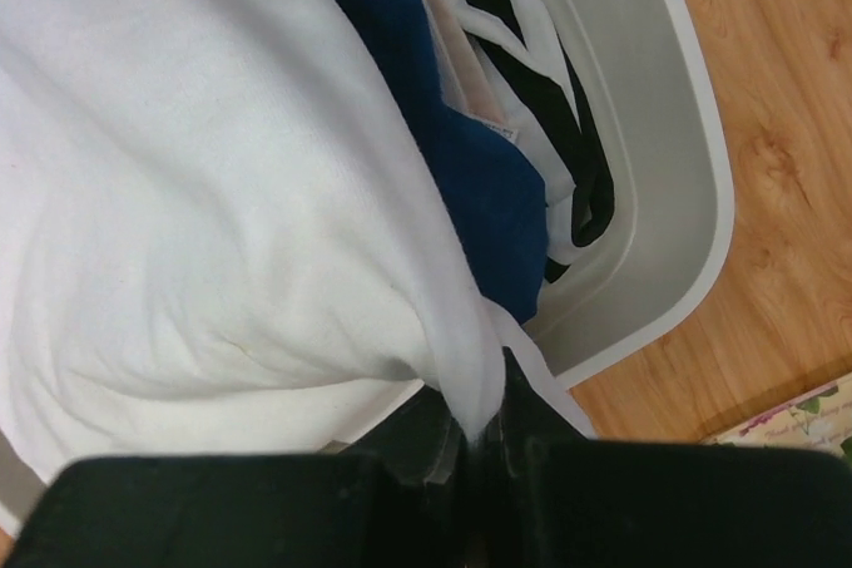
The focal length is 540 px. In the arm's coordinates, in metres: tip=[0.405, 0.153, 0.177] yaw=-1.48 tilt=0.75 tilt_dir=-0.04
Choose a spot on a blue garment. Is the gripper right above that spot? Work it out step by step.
Blue garment: at (488, 181)
Where the gripper would land: (434, 285)
Offset right in the image ≈ 0.018 m
Offset up in the image ≈ 0.053 m
Image right, in the arm's axes = (cos(yaw), sin(yaw)) = (cos(-1.48), sin(-1.48)) = (0.091, -0.996)
Image up, in the arm's axes = (-sin(yaw), cos(yaw)) = (0.996, 0.091)
Move = offset right × image right + offset up × image up = 0.018 × (0.091, -0.996) + 0.053 × (0.996, 0.091) = (0.054, -0.013) m
Target = tip + move = (0.405, 0.153) + (0.054, -0.013) = (0.459, 0.140) m
Length of the move = √(0.054² + (-0.013)²) = 0.056 m
Lined up (within 0.02 m)? 0.056 ≥ 0.02, so no
